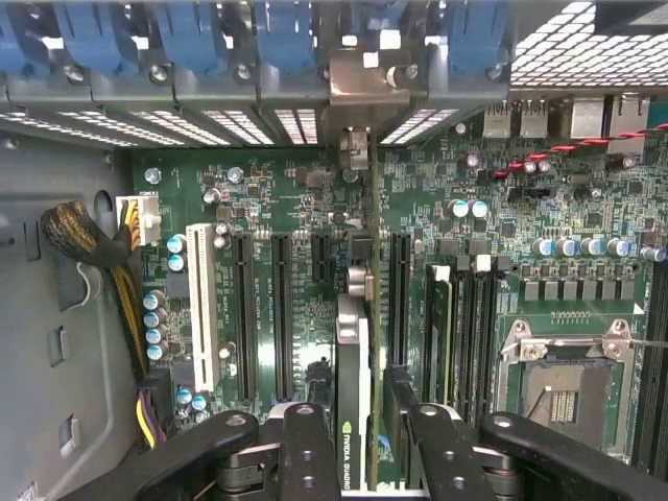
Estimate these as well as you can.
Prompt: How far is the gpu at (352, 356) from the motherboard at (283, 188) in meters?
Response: 0.100 metres

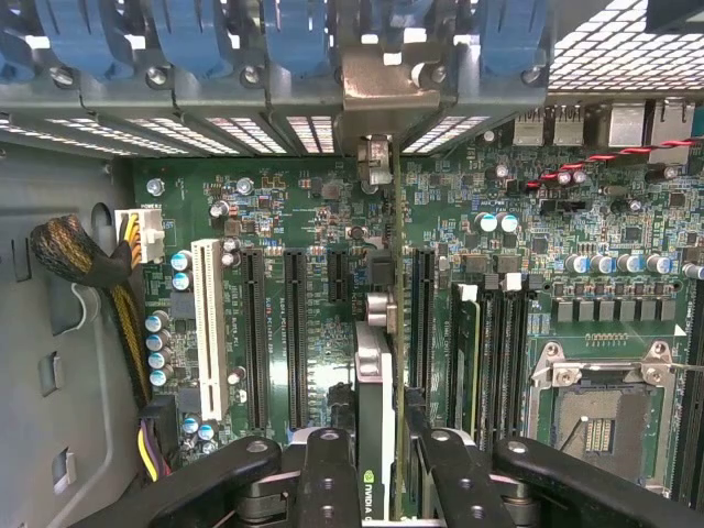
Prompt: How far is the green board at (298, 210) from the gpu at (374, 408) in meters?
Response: 0.106 metres

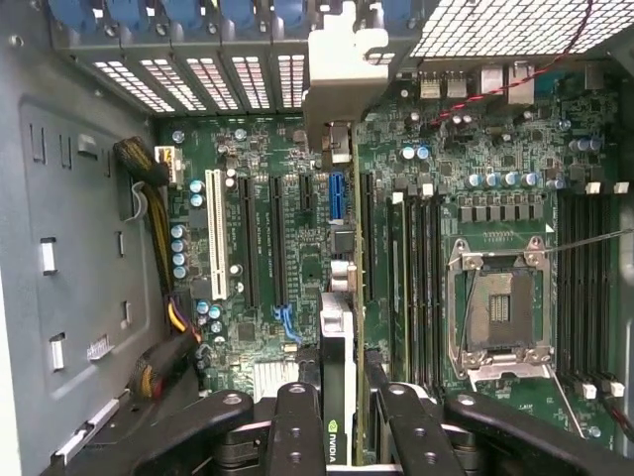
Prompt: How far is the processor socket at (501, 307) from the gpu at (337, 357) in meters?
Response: 0.198 metres

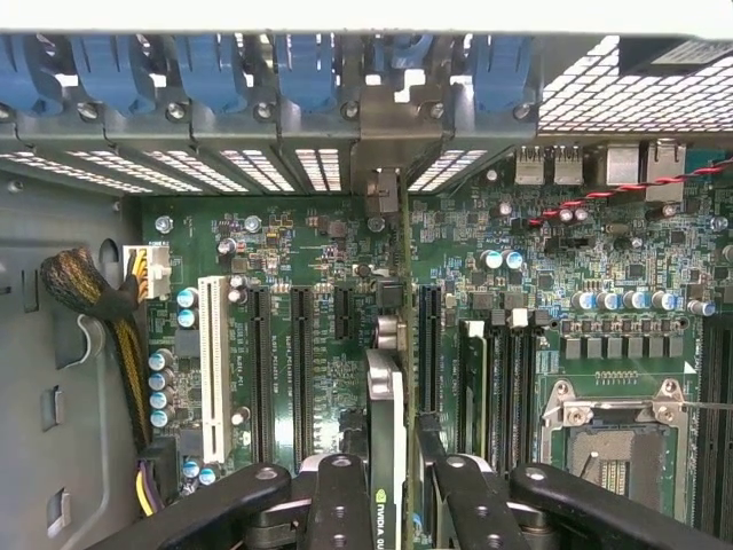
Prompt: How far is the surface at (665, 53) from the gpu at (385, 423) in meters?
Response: 0.116 metres

